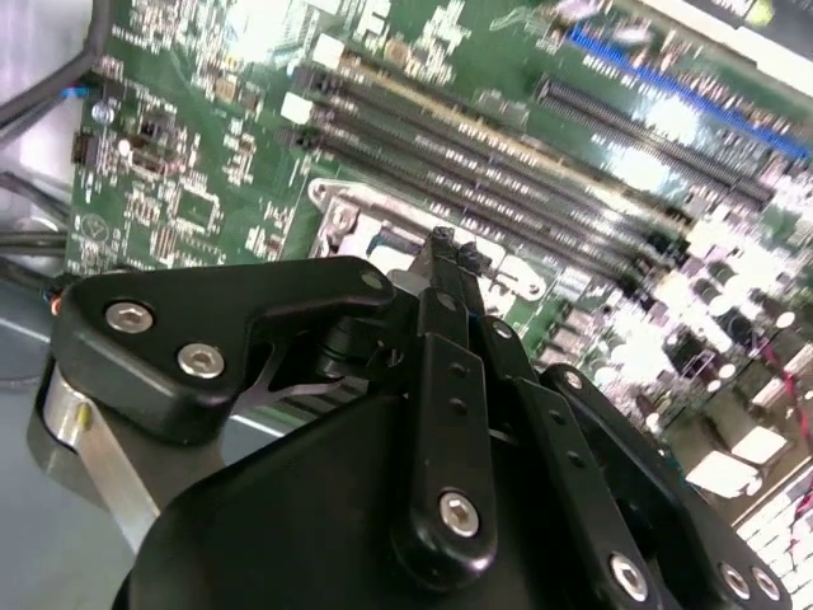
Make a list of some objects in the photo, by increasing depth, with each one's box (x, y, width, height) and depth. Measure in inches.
black cable: [0, 0, 112, 130], 6.7 in
green motherboard: [67, 0, 746, 369], 7.0 in
red wire: [761, 342, 52, 229], 7.6 in
black cable: [0, 170, 70, 55], 9.0 in
black cable: [0, 231, 67, 17], 9.0 in
black cable: [0, 244, 65, 14], 9.1 in

